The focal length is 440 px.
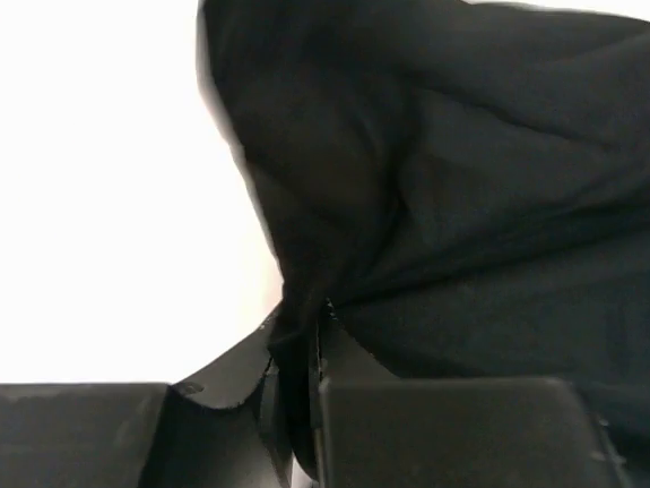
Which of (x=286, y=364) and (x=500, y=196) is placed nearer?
(x=286, y=364)

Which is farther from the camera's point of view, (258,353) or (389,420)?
(258,353)

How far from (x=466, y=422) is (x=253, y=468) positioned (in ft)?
0.13

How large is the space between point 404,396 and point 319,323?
8.3 centimetres

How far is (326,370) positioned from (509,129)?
0.18 meters

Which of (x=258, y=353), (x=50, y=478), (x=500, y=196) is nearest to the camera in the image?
(x=50, y=478)

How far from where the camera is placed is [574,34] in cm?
19.7

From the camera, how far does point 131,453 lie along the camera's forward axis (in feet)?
0.10

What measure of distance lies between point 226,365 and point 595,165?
0.20 metres

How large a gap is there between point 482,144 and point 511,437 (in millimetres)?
210

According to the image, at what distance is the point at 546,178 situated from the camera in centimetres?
21.3

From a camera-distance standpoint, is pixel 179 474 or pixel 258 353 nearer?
pixel 179 474

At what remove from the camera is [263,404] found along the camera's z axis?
2.43 inches

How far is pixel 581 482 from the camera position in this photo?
0.095 ft

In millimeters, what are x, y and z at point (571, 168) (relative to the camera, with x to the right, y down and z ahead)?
(118, -36, 213)

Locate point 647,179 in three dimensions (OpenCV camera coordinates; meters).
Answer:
(0.147, -0.029, 0.202)

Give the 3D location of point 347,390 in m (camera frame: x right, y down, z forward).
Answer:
(0.002, 0.011, 0.034)

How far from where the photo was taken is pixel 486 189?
0.721ft

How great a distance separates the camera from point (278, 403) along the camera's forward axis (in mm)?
80

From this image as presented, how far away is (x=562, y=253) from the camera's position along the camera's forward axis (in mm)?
223

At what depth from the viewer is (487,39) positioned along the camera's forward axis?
0.665 feet

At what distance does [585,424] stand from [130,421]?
0.03 meters

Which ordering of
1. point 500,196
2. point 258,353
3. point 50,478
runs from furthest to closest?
1. point 500,196
2. point 258,353
3. point 50,478
